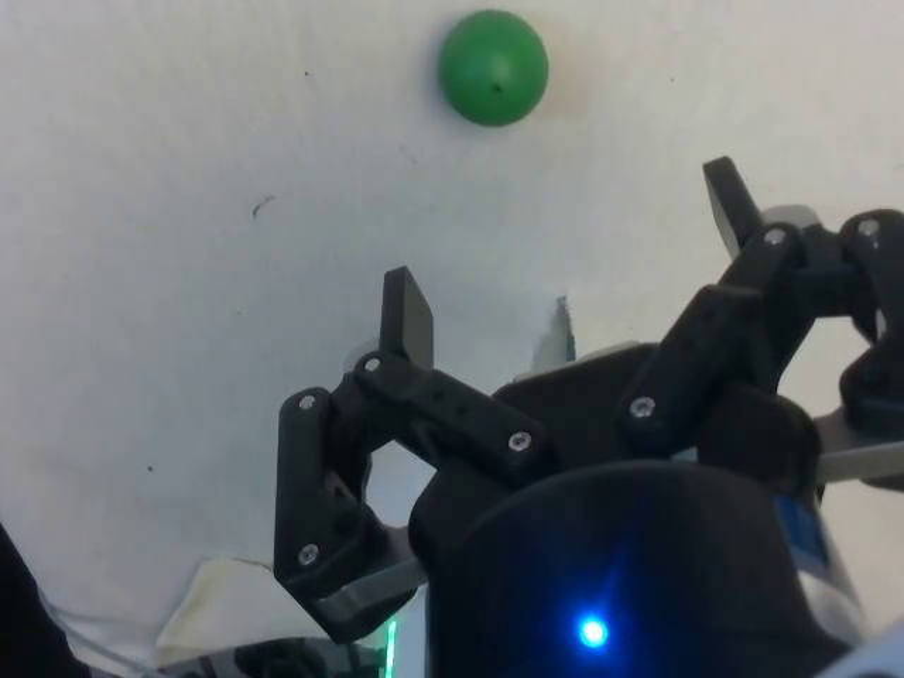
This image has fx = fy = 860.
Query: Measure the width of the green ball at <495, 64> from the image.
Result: Around 4.3 cm, I'd say.
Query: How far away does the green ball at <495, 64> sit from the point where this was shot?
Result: Depth: 33.0 cm.
